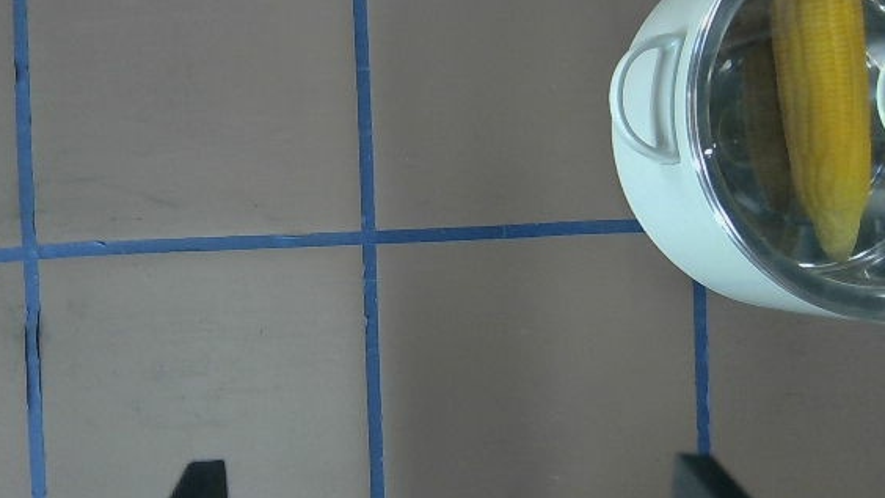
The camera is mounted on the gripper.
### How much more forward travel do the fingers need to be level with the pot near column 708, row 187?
239 mm.

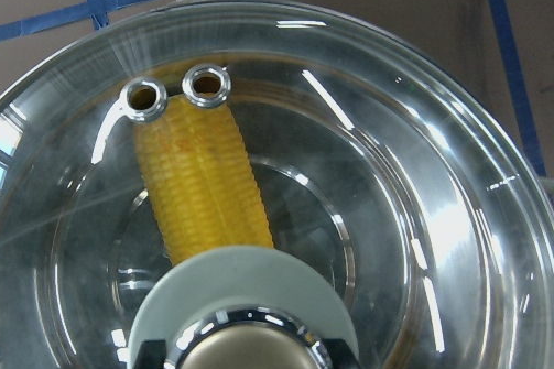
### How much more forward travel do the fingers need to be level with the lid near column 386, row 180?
81 mm.

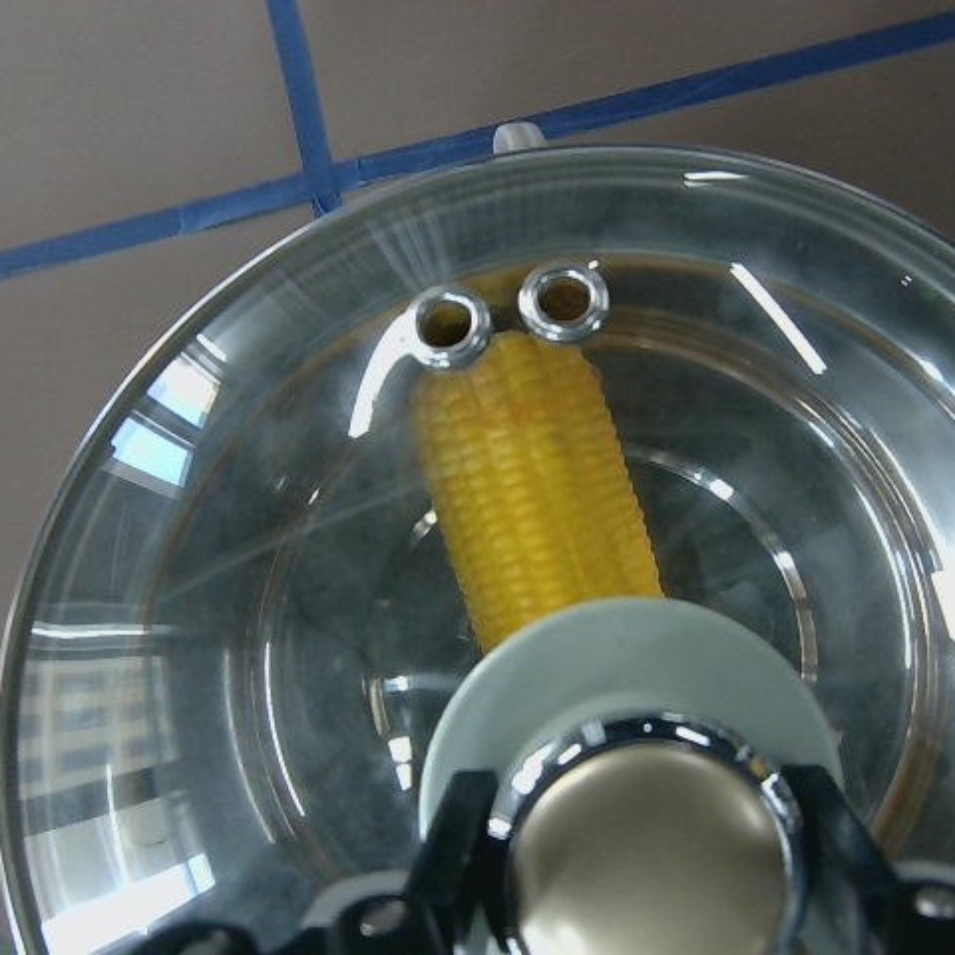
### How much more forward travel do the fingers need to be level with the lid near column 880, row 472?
63 mm.

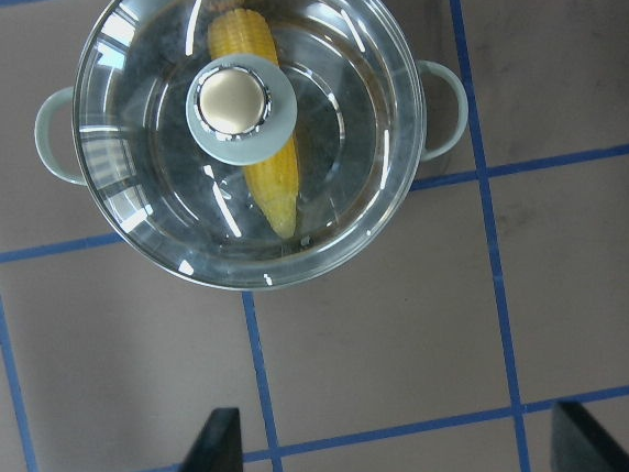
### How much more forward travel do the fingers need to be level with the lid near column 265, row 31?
243 mm.

